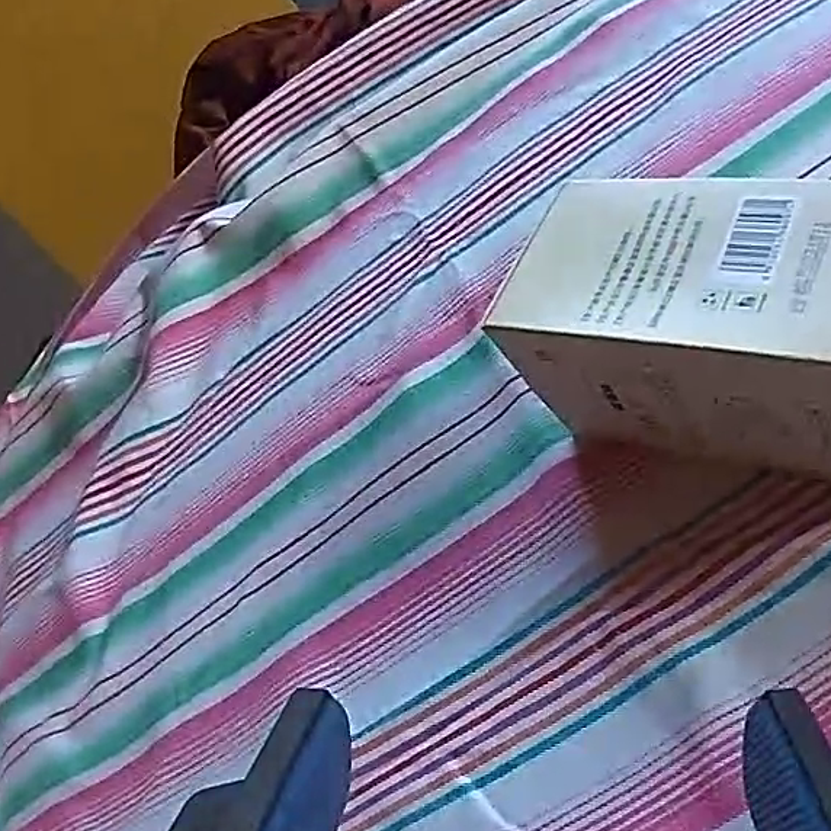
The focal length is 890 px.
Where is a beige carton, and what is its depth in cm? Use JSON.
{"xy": [737, 321], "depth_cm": 17.9}
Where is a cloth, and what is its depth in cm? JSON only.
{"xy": [253, 58], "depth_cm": 56.7}
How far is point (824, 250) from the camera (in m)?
0.177
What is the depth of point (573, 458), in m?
0.249
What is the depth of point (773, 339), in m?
0.173
